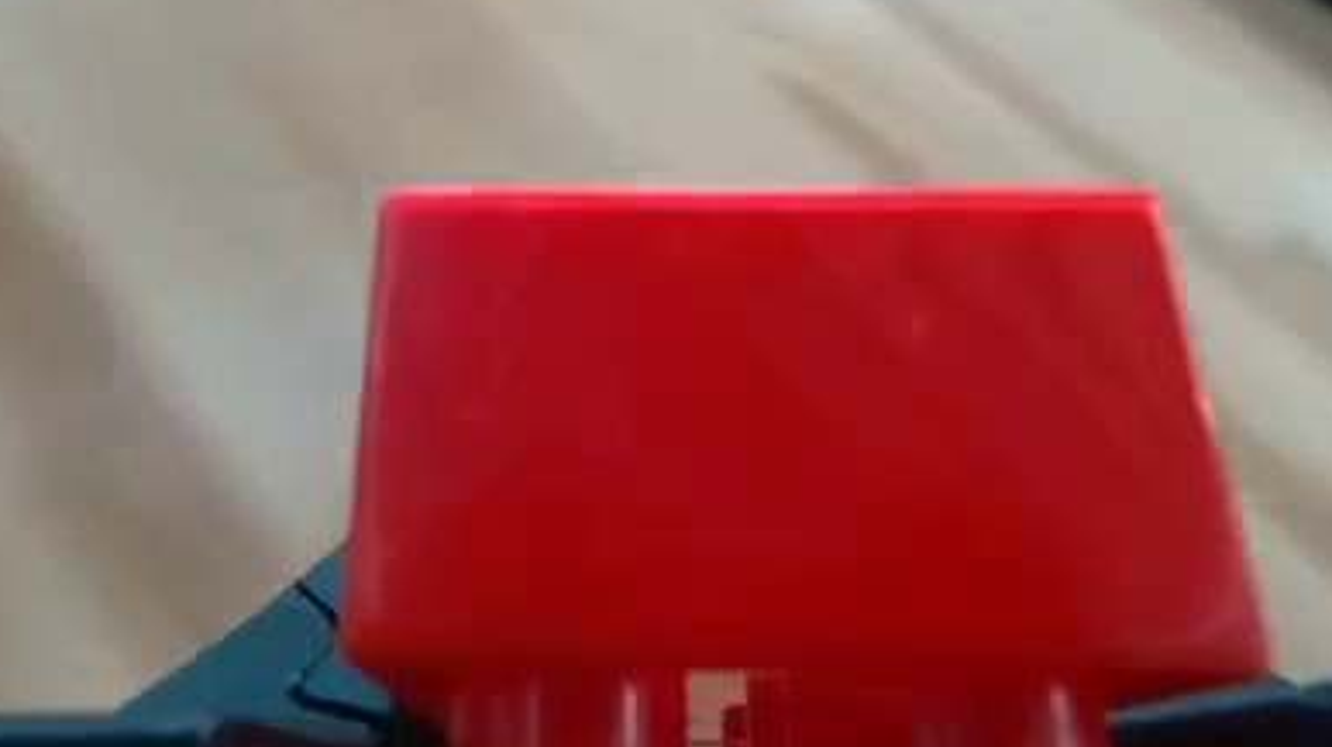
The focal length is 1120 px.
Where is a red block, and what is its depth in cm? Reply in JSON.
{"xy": [783, 435], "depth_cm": 5.9}
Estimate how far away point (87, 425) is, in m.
0.28
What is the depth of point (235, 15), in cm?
33.4
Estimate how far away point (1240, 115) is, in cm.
30.5
